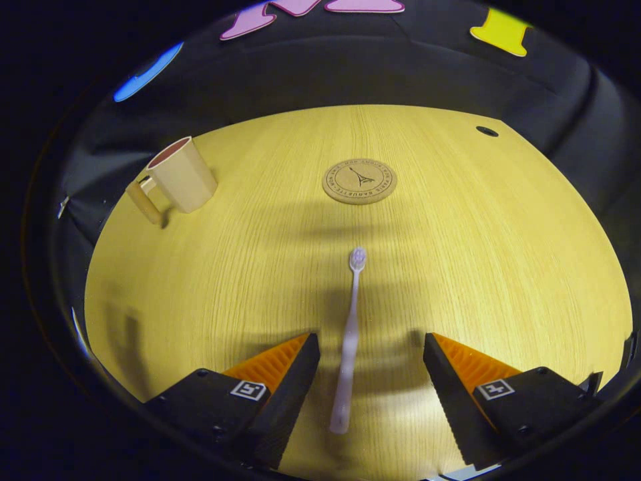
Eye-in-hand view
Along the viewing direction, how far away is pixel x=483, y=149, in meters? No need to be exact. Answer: Measured from the camera, pixel x=483, y=149 is 0.26m away.
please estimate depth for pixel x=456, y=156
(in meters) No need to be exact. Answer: Pixel x=456, y=156 sits 0.25m from the camera.
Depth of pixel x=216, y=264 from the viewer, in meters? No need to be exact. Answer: Seen from the camera, pixel x=216, y=264 lies at a depth of 0.21m.
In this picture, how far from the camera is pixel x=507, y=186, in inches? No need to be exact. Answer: Pixel x=507, y=186 lies at roughly 8in from the camera.
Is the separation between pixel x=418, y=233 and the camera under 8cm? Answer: No
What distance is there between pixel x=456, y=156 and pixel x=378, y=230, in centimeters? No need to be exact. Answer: Pixel x=456, y=156 and pixel x=378, y=230 are 21cm apart.
